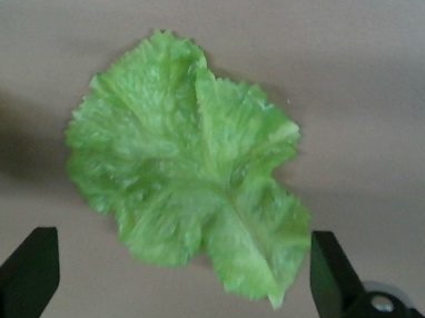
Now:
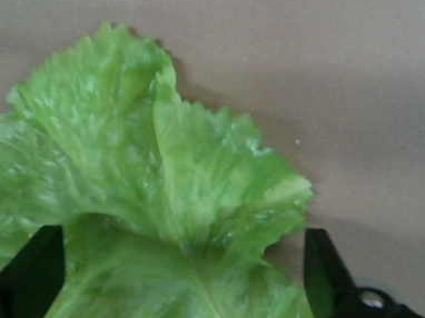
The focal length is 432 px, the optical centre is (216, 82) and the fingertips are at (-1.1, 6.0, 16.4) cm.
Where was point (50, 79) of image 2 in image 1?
[127, 69]
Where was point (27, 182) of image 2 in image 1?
[108, 141]
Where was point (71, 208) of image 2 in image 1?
[140, 155]
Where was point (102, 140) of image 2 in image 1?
[162, 107]
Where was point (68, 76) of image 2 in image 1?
[138, 66]
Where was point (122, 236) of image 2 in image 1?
[175, 171]
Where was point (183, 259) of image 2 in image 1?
[217, 183]
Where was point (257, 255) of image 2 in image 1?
[267, 175]
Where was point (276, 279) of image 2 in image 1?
[279, 192]
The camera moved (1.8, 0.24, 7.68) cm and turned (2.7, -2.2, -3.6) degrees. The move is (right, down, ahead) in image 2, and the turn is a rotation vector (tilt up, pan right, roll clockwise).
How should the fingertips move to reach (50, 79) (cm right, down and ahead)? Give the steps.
Match in image 1: (127, 69)
Lens distortion: small
Corrected for the turn = (127, 69) rotated by (-2.7, 2.2, 3.6) degrees = (145, 84)
Parallax in x = 145 - 50 = 95 px
Pixels from centre = 145 - 216 = -71 px
Depth = (focal length × move right - pixels from centre × move ahead) / parallax = (432 × 1.8 - (-71) × 7.68) / 95 = (777.6 - (-545.28)) / 95 = 1322.88 / 95 = 13.9 cm
Right of the camera = (x - centre x) × depth / focal length = (50 - 216) × 13.9 / 432 = -5.3 cm
Down from the camera = (y - centre y) × depth / focal length = (79 - 82) × 13.9 / 432 = -0.1 cm
Offset = (right, down, depth) - fingertips = (-5.3, -0.1, 13.9) - (-1.1, 6.0, 16.4) = (-4.2, -6.1, -2.5) cm
Would closing now pinch that exact spot? no
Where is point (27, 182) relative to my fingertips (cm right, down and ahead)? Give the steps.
Match in image 1: (108, 141)
Lens distortion: small
Corrected for the turn = (108, 141) rotated by (-2.7, 2.2, 3.6) degrees = (121, 155)
Parallax in x = 121 - 27 = 94 px
Pixels from centre = 121 - 216 = -95 px
Depth = (focal length × move right - pixels from centre × move ahead) / parallax = (432 × 1.8 - (-95) × 7.68) / 94 = (777.6 - (-729.6)) / 94 = 1507.2 / 94 = 16.0 cm
Right of the camera = (x - centre x) × depth / focal length = (27 - 216) × 16.0 / 432 = -7.0 cm
Down from the camera = (y - centre y) × depth / focal length = (182 - 82) × 16.0 / 432 = 3.7 cm
Offset = (right, down, depth) - fingertips = (-7.0, 3.7, 16.0) - (-1.1, 6.0, 16.4) = (-5.9, -2.3, -0.4) cm
Would closing now pinch that exact spot? no
